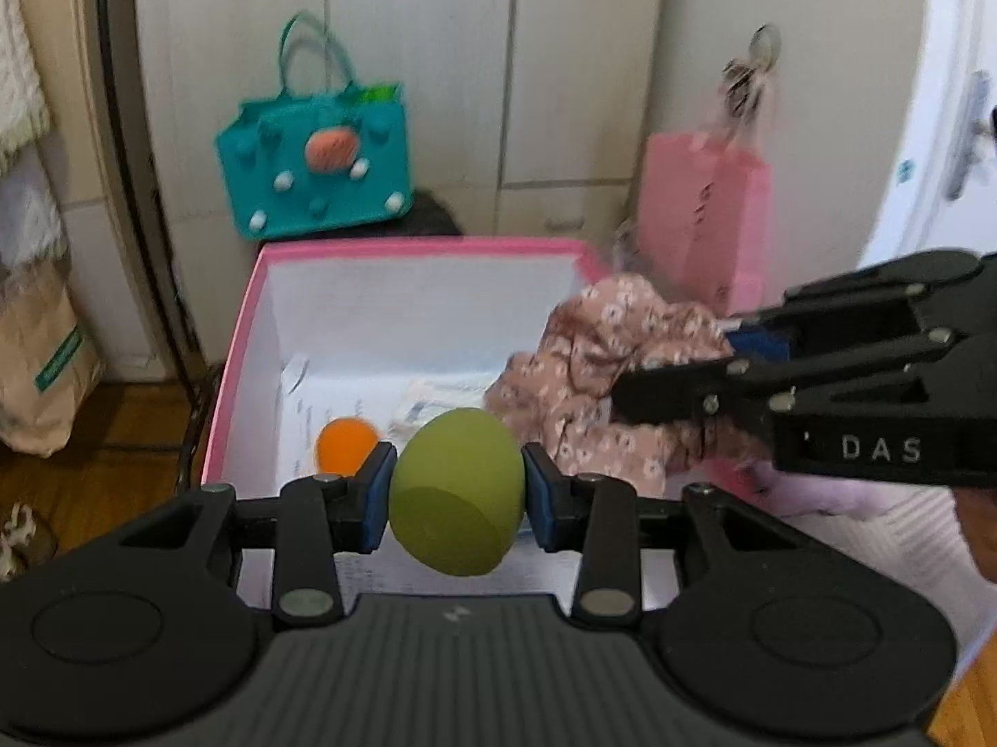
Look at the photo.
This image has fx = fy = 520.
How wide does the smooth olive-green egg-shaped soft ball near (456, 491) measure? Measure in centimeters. Approximately 3.6cm.
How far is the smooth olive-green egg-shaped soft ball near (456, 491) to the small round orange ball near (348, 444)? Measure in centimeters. Approximately 15.9cm.
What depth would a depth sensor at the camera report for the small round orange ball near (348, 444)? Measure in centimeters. Approximately 27.3cm.
